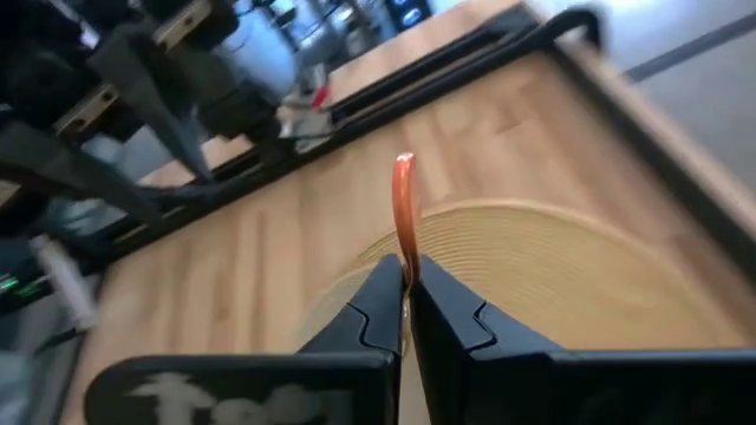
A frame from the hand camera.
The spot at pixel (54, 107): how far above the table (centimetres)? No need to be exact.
28 cm.
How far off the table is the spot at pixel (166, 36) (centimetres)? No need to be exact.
27 cm.
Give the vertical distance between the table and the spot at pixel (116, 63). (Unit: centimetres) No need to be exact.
29 cm.
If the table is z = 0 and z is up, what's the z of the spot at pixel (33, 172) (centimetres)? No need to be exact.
28 cm.
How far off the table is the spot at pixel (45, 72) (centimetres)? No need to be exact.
30 cm.
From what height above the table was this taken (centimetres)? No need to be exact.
33 cm.
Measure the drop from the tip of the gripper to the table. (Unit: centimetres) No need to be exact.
24 cm.
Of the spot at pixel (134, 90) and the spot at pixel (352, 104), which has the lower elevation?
The spot at pixel (352, 104).
